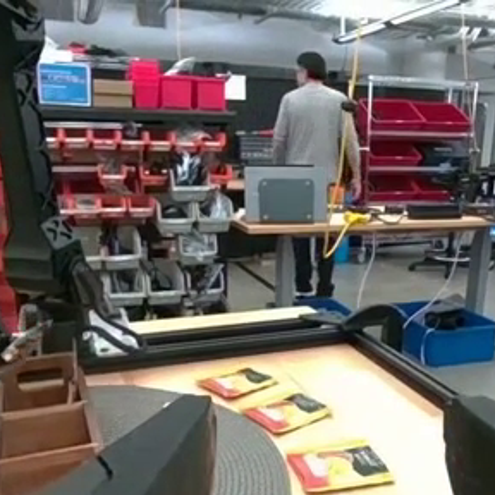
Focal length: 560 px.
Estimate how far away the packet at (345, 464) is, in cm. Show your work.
True span: about 7.8 cm
Opposite edges: (292, 472), (381, 459)
Apparent span = sqrt((381 - 292)^2 + (472 - 459)^2) = 90 px
Depth = focal length * true span / apparent span = 560 * 7.8 / 90 = 48.5 cm
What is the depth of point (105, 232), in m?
2.171
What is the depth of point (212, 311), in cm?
229.0
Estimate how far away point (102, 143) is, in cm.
205.8
